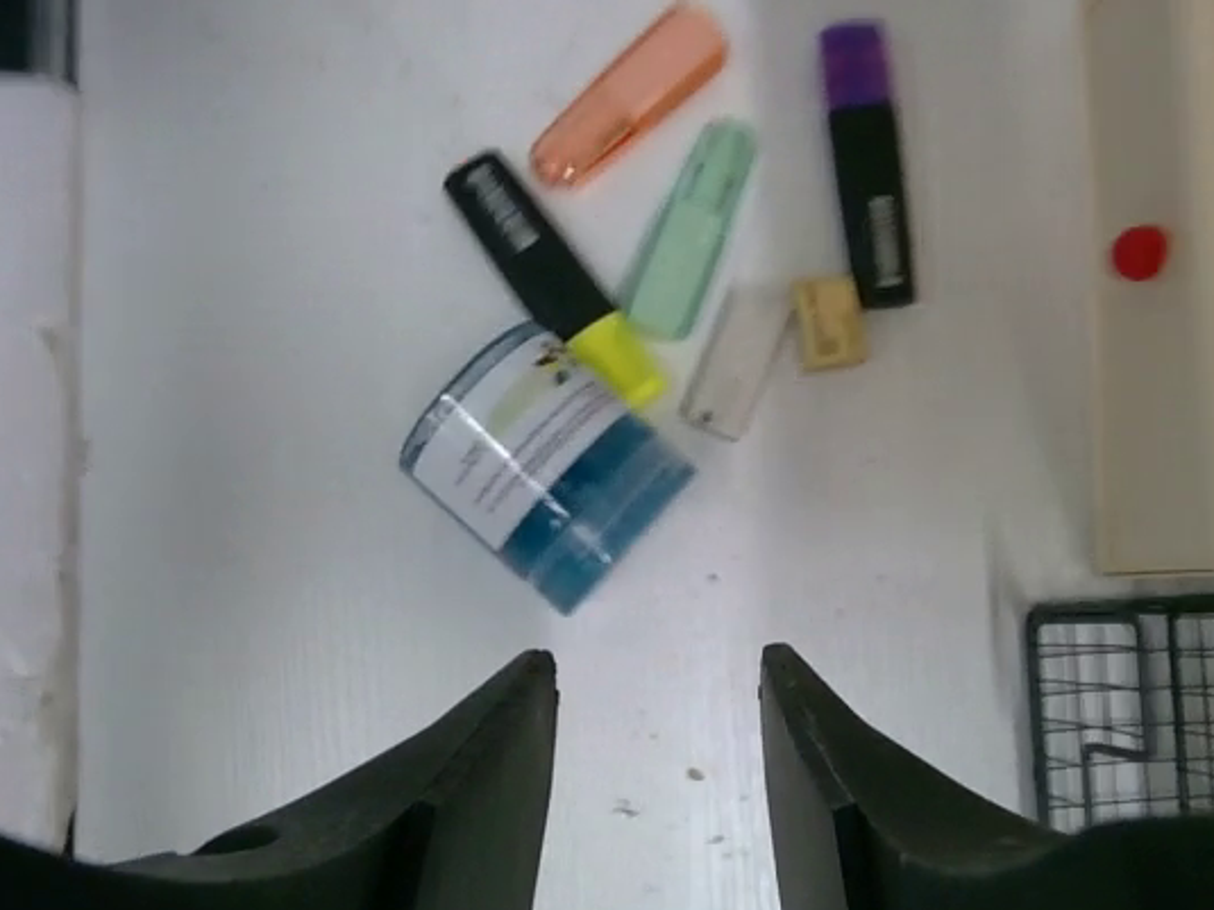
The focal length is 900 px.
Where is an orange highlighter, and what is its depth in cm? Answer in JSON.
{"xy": [677, 55], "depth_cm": 31.9}
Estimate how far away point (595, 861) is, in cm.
31.3
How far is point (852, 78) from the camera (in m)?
0.32
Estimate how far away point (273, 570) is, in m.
0.30
